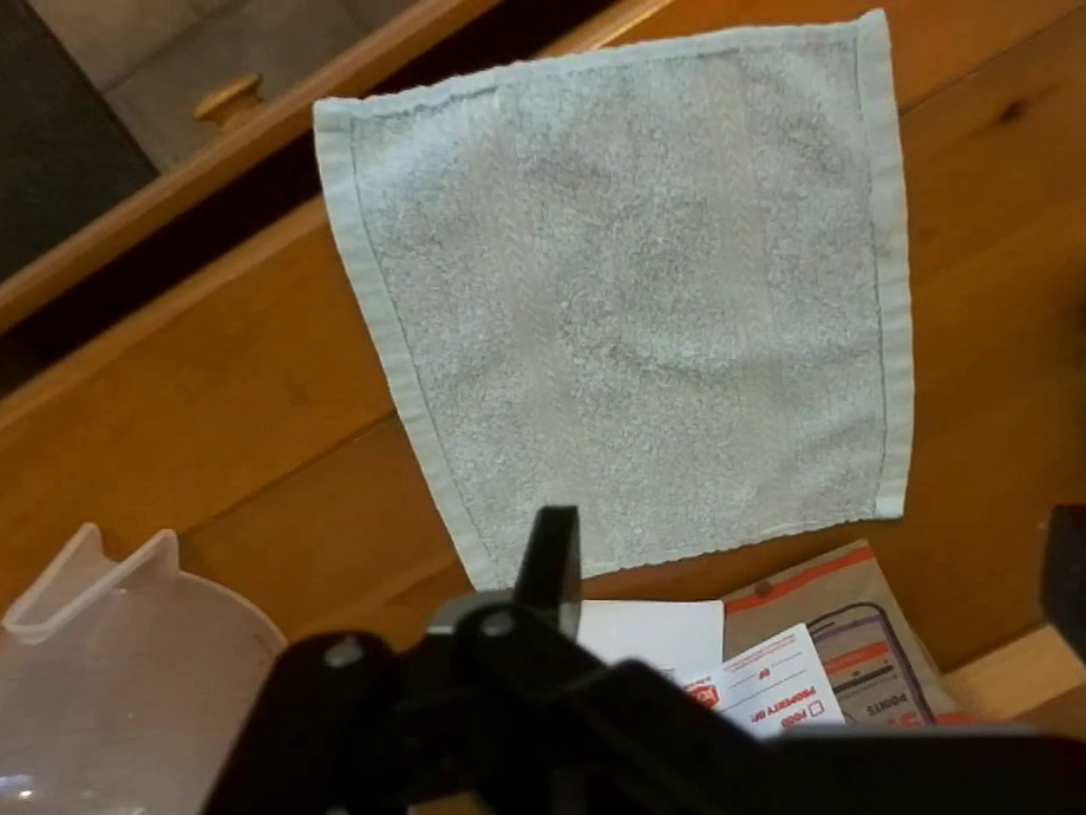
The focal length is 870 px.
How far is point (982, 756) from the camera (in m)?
0.093
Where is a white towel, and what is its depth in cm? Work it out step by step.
Pixel: (647, 297)
Endpoints: (373, 340), (909, 274)
Size in the image = sqrt((909 - 373)**2 + (340 - 274)**2) = 540 px
Actual size ~ 23.3 cm
Distance = focal length * actual size / size in the image = 870 * 23.3 / 540 = 37.5 cm
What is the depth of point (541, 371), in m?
0.382
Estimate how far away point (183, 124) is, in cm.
111.6
